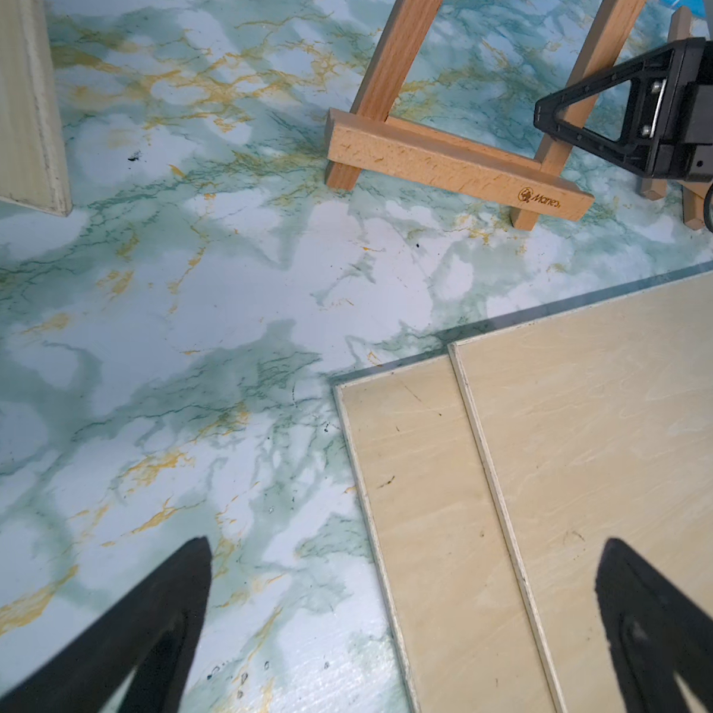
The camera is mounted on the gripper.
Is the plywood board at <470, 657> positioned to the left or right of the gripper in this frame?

right

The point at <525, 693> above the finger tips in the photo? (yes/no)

No.

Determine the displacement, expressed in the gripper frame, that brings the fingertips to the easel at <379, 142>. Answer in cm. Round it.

1 to the left, 8 up, 19 forward

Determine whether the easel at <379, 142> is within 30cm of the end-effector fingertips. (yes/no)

Yes.

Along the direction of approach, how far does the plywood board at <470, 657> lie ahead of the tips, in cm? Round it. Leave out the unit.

7

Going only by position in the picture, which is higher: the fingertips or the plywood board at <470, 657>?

The fingertips.

